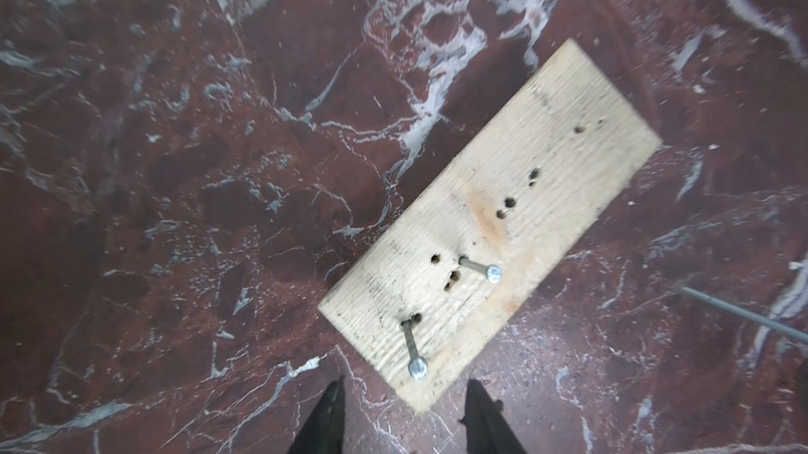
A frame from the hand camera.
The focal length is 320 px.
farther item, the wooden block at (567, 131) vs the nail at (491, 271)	the wooden block
